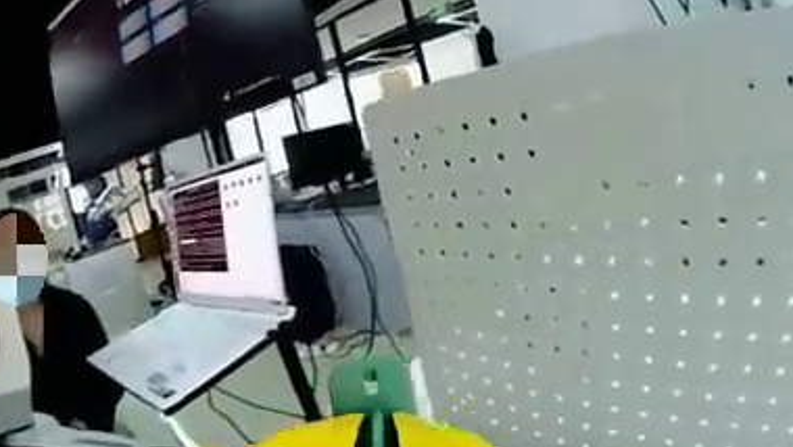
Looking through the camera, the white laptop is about 73.1 cm away.
